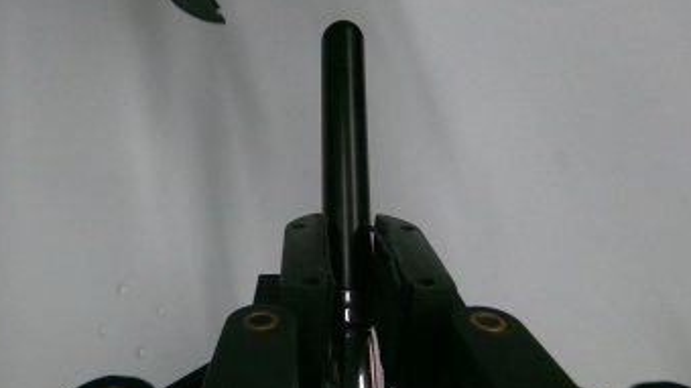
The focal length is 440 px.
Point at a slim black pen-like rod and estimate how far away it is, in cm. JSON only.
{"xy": [344, 128], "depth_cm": 9.5}
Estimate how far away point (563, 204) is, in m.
0.204
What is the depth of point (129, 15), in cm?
18.6
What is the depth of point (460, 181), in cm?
19.6
